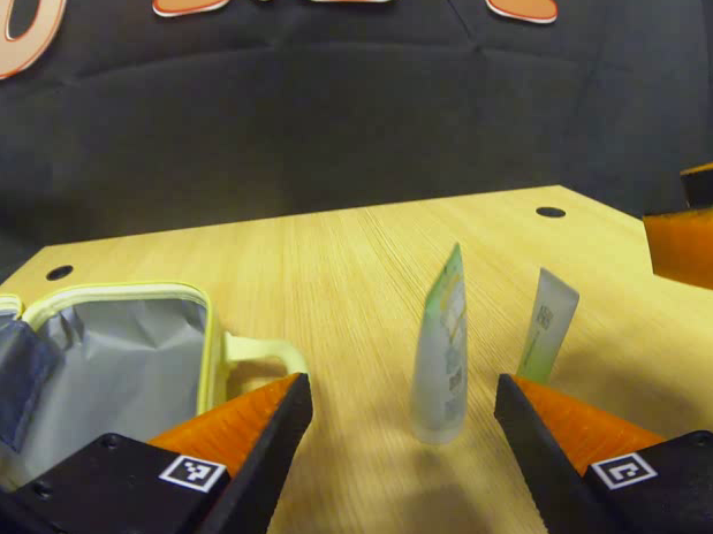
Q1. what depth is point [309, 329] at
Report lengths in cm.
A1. about 38.0 cm

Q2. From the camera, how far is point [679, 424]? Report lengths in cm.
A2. about 19.6 cm

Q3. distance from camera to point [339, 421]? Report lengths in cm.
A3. about 27.3 cm

